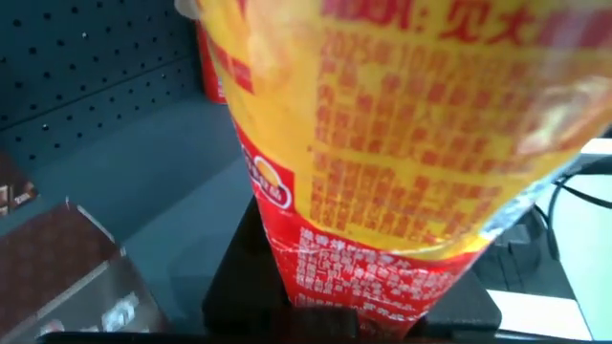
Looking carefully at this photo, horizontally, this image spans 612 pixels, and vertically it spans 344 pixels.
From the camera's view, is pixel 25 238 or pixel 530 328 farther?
pixel 530 328

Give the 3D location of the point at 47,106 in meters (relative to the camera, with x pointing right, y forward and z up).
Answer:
(-0.263, 0.315, 0.071)

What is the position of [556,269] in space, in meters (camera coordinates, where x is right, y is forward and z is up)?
(0.335, 0.411, -0.126)

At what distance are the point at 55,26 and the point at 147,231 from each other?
219 mm

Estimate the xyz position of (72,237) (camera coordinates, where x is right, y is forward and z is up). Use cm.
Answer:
(-9.1, 12.1, -2.4)

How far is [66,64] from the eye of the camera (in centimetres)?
31.7

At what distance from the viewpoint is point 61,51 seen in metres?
0.311

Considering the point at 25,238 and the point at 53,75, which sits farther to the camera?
the point at 53,75

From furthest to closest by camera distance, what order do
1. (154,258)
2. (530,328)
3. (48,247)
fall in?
(530,328), (154,258), (48,247)

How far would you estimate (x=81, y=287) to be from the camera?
0.113 meters

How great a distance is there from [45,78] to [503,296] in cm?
57.1

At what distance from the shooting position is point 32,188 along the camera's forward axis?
301mm

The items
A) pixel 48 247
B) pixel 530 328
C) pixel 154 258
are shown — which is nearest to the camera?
pixel 48 247

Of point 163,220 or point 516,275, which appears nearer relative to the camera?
point 163,220

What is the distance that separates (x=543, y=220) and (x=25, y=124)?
659mm

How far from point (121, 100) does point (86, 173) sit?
0.338 ft

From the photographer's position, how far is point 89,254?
0.389ft

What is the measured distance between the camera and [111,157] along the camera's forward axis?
345 mm

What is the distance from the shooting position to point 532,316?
1.220 ft

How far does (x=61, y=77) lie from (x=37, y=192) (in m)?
0.119

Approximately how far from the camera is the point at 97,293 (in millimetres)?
120

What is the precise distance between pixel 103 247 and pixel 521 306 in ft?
1.481

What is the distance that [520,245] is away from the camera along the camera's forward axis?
0.432 m
